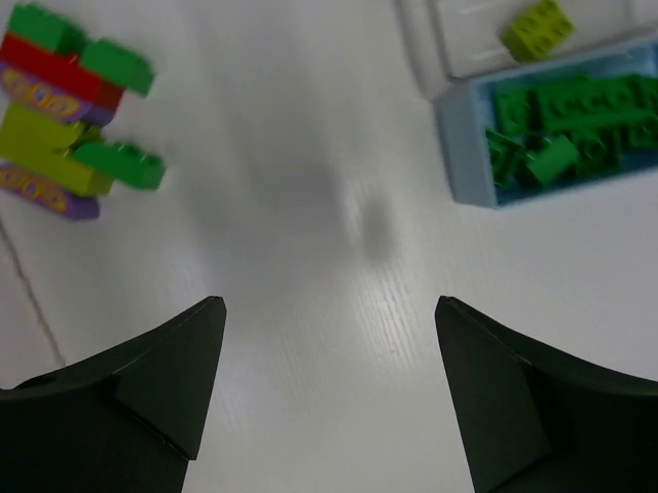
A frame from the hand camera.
[request] If you flipped this picture across its vertical axis, on which side of the lime-yellow lego at (542, 26) would the purple lego at (22, 182) be: right or left?
A) right
B) left
[reply] A) right
[request] In a mirror-image copy of this picture, where would the lime-yellow lego at (542, 26) be relative to the purple lego at (22, 182): right or left?
A) right
B) left
[reply] B) left
